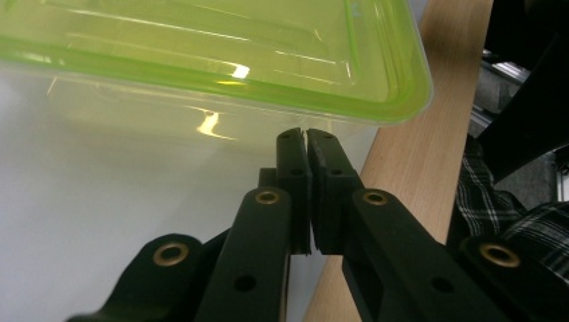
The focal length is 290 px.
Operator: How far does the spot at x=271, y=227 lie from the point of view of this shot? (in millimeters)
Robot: ~66 mm
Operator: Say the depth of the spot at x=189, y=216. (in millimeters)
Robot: ~116 mm
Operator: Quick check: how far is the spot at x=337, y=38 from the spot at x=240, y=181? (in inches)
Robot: ~5 in
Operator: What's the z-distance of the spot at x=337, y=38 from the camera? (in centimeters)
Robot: ~19 cm
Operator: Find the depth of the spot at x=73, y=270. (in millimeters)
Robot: ~96 mm
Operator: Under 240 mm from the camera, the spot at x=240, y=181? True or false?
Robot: true
